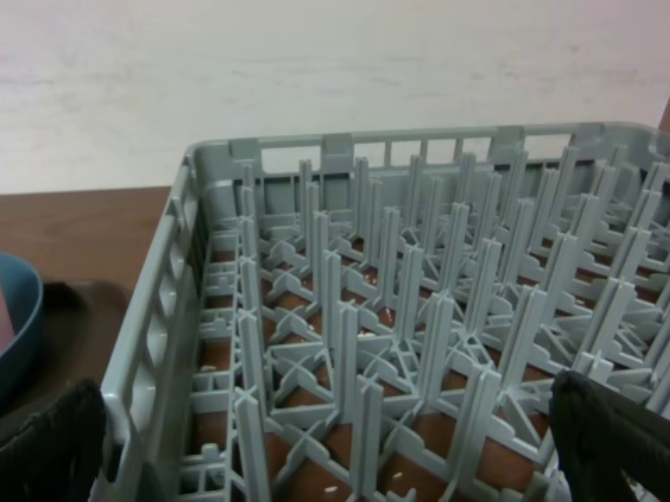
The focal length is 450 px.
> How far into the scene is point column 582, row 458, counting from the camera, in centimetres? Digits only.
8.7
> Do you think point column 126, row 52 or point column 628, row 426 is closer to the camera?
point column 628, row 426
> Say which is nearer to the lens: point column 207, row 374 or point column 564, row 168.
point column 207, row 374
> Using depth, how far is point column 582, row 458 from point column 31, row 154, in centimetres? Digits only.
63.9
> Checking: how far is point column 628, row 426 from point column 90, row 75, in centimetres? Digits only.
58.7
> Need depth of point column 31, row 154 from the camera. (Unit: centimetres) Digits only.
54.0
